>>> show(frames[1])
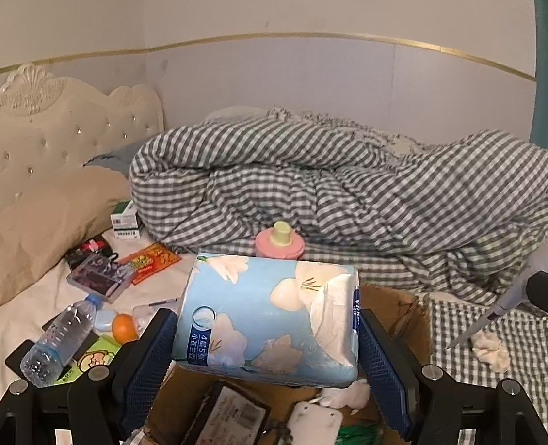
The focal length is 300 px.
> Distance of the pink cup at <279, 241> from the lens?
49.3cm
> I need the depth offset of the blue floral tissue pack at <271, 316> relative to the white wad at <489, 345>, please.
-26.8cm
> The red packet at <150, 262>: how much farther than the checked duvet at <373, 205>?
11.1cm
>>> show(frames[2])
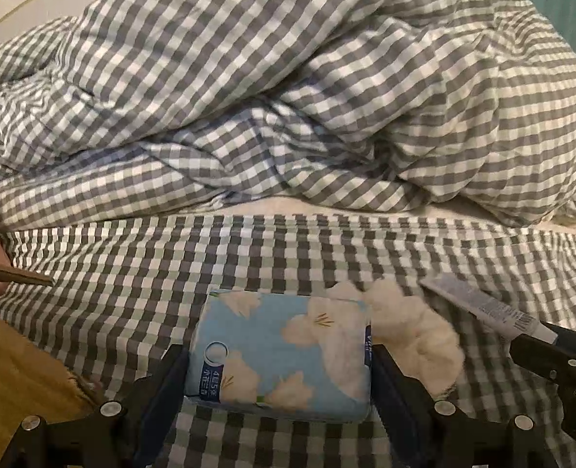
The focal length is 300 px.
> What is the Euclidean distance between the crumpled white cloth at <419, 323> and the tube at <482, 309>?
4.8cm
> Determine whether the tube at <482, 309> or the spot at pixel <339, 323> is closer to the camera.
the spot at pixel <339, 323>
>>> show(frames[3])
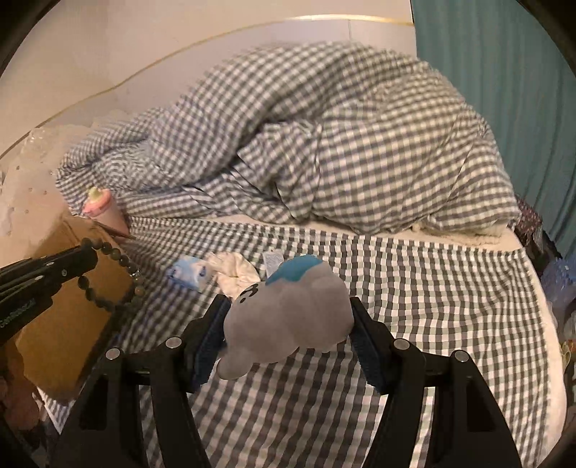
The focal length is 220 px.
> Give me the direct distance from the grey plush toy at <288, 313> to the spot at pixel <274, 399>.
18.1cm
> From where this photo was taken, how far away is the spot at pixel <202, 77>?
29.9cm
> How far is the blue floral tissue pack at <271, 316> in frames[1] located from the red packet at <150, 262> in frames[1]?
61.0cm
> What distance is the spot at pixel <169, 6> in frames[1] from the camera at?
129.8cm
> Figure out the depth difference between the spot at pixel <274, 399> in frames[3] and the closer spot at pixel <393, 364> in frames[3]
13.6cm
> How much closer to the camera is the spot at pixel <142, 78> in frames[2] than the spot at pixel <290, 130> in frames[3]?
10.5cm
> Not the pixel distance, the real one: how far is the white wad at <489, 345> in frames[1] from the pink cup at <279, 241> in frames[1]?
41.5cm
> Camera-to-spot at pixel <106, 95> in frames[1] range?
125.4cm
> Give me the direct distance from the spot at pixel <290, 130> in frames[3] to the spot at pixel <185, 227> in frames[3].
30.1cm
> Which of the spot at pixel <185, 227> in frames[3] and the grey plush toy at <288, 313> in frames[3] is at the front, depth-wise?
the grey plush toy at <288, 313> in frames[3]
